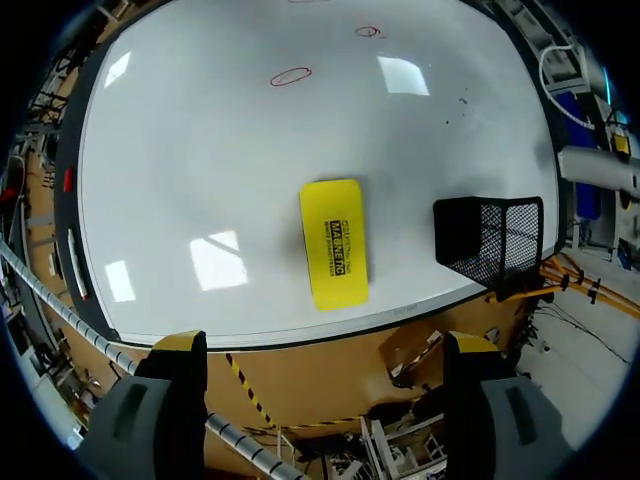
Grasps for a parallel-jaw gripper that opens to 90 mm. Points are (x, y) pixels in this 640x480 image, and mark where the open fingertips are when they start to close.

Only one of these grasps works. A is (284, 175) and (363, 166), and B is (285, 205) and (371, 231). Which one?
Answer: B

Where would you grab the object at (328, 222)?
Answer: [[293, 249], [370, 239]]

